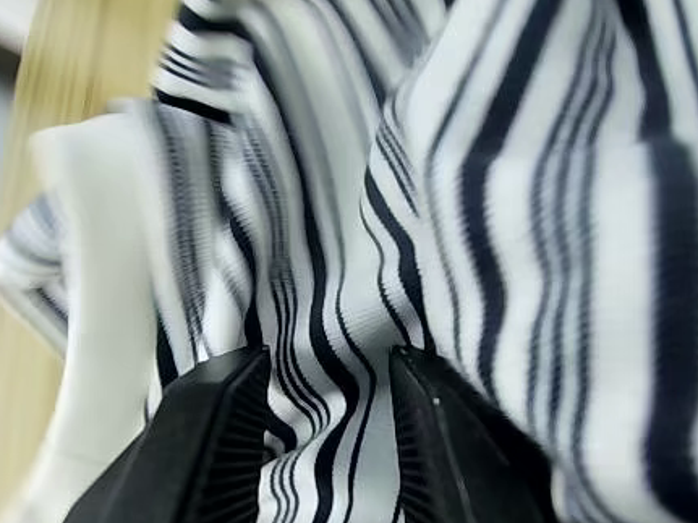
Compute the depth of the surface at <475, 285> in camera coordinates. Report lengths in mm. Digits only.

68

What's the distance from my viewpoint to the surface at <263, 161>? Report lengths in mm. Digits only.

120

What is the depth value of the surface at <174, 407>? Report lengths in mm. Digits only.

70

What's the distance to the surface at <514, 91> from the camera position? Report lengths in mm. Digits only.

73

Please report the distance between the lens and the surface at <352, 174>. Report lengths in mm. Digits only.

114

